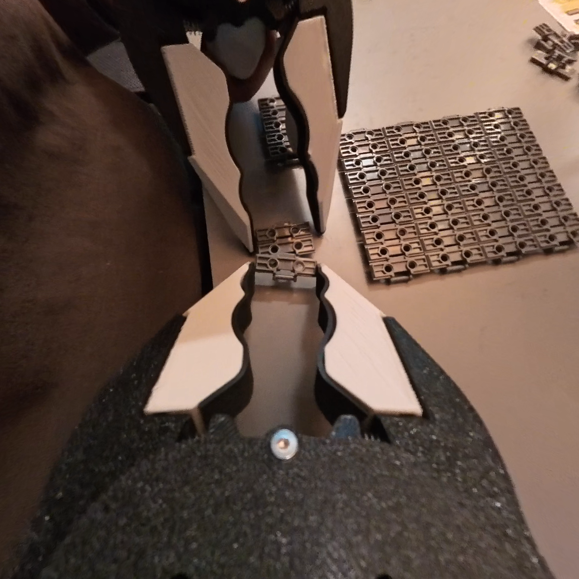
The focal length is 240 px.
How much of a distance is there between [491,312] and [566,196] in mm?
117

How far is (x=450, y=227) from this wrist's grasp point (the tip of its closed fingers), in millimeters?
116

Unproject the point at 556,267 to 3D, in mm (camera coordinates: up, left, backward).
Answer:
(15, -184, -168)

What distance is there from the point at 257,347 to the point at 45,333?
0.10 meters

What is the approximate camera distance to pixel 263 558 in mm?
38

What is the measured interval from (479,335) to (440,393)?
0.12 meters

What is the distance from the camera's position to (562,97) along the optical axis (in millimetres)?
208

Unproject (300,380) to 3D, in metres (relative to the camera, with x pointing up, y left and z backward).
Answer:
(-0.055, -0.007, -0.147)

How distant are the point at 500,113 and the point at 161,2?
0.24m

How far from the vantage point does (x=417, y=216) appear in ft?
0.56

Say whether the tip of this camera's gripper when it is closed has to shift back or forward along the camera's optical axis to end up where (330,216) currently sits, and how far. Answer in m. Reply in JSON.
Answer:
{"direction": "forward", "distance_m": 0.024}

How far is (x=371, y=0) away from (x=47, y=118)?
1.009ft

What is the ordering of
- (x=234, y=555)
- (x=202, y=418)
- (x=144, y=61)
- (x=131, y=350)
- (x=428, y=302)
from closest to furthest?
(x=234, y=555) < (x=202, y=418) < (x=144, y=61) < (x=131, y=350) < (x=428, y=302)

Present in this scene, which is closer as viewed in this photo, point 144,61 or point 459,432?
point 459,432

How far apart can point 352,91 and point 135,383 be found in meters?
0.26

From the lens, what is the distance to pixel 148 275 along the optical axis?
14.4 centimetres

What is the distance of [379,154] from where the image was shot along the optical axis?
18.3 centimetres

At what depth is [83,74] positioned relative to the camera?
0.518 ft

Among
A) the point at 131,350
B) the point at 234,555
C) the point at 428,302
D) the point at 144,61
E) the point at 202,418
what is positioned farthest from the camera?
the point at 428,302

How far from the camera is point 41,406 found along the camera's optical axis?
10.0cm

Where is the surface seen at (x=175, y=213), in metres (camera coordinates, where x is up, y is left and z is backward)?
(0.052, 0.078, -0.167)

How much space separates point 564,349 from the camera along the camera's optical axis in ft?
0.50

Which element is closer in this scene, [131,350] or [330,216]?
[131,350]

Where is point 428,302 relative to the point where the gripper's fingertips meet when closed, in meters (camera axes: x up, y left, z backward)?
(-0.023, -0.092, -0.008)

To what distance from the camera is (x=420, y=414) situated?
0.06 metres

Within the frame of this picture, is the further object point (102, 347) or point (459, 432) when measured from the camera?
point (102, 347)

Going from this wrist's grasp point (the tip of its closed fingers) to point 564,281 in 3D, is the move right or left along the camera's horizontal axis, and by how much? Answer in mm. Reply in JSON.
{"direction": "right", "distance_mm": 187}
